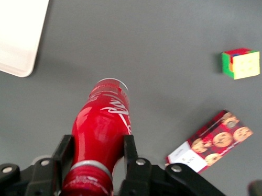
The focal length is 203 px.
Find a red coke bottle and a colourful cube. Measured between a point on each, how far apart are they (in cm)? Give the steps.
Red coke bottle: at (101, 123), depth ≈ 15.1 cm
Colourful cube: at (240, 63), depth ≈ 47.2 cm
Offset across the image ≈ 32.4 cm
Depth offset = 47.2 - 15.1 = 32.1 cm
Distance = √(offset across the image² + depth offset²) = √(32.4² + 32.1²) = 45.6 cm
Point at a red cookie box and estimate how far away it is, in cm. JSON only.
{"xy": [209, 141], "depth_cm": 55.9}
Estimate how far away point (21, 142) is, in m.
0.627
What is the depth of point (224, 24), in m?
0.498
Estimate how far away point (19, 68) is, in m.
0.550
